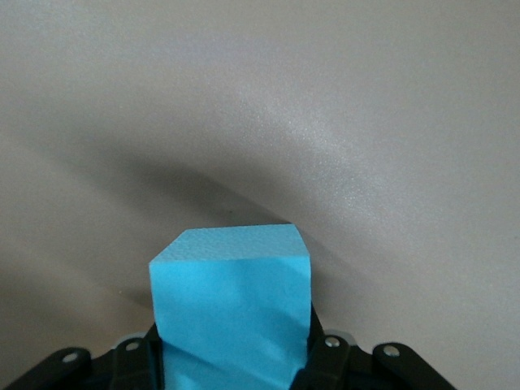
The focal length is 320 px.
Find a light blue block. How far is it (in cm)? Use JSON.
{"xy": [231, 286], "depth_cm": 11.4}
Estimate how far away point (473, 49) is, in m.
0.16
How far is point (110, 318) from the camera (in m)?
0.17
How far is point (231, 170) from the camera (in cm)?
16.6
